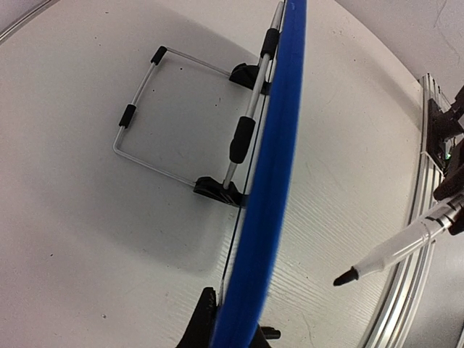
Tell me whether the marker at x=406, y=243 sits left of the fingers. (Y/N) -> N.
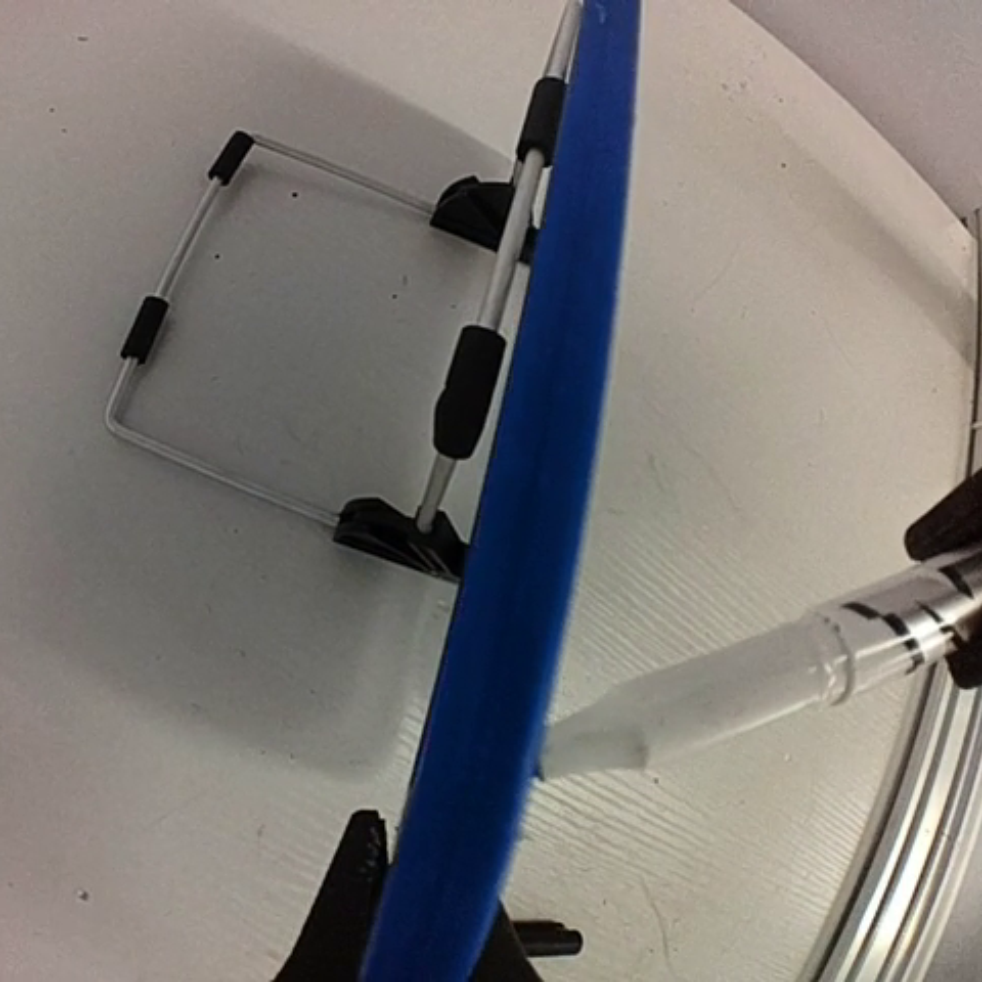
Tell me whether the marker at x=719, y=698 sits left of the fingers. (Y/N) -> N.
